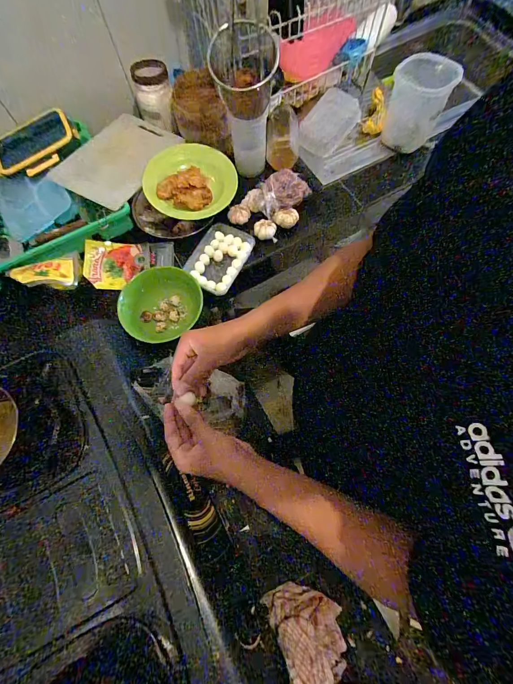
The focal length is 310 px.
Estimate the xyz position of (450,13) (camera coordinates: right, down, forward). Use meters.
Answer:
(0.595, -1.009, 0.957)

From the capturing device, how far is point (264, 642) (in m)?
0.46

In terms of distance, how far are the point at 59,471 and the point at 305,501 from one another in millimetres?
379

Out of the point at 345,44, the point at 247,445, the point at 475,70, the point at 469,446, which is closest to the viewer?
the point at 469,446

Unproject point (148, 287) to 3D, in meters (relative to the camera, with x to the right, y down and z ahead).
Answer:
(-0.235, -0.119, 0.676)

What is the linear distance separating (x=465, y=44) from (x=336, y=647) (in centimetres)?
154.4

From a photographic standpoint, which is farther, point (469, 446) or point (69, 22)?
point (69, 22)

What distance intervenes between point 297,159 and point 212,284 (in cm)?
40.6

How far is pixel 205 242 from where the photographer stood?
2.461 ft

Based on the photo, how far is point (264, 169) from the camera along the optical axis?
0.81 m

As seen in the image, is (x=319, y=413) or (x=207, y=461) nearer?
(x=207, y=461)

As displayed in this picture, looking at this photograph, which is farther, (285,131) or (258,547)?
(285,131)

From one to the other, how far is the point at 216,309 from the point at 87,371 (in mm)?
377

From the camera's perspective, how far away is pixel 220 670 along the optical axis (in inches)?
16.32

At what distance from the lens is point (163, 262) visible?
0.77 metres

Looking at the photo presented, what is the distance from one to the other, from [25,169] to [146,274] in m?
0.40

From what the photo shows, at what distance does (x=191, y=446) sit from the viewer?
1.480 feet

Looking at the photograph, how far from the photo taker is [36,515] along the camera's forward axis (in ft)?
1.53

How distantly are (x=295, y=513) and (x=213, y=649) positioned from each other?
220 mm

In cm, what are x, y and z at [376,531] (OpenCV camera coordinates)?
(15.1, 23.9, 39.4)

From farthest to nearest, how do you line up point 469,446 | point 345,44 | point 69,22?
1. point 345,44
2. point 69,22
3. point 469,446

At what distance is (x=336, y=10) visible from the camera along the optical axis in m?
0.71

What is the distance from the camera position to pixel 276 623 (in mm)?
486
